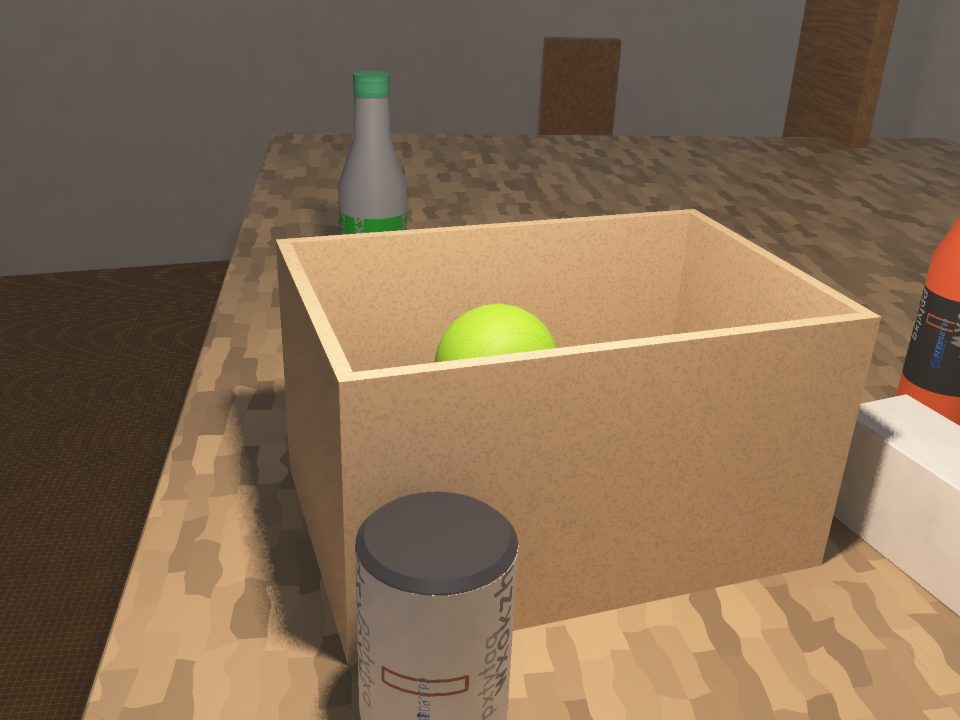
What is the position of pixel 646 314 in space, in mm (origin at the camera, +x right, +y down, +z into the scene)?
(124, -34, 709)

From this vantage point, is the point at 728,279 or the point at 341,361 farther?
the point at 728,279

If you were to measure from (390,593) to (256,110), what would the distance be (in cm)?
306.7

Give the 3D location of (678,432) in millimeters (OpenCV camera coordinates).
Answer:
(106, 39, 512)

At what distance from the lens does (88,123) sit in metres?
3.094

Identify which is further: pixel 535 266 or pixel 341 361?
pixel 535 266

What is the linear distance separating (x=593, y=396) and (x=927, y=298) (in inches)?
14.63

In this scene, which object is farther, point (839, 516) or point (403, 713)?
point (839, 516)

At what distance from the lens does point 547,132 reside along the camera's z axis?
3.004m

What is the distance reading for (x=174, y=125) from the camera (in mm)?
3177

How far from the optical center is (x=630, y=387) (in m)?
0.488

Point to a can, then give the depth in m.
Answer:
(435, 609), 0.405 m

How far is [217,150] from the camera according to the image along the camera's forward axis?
128.10 inches

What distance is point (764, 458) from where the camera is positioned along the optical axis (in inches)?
21.32

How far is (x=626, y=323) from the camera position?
70.7 cm

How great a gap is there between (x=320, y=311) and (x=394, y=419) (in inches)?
3.41

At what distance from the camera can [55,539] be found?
1.959 metres

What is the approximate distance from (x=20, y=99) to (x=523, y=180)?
2.293 meters
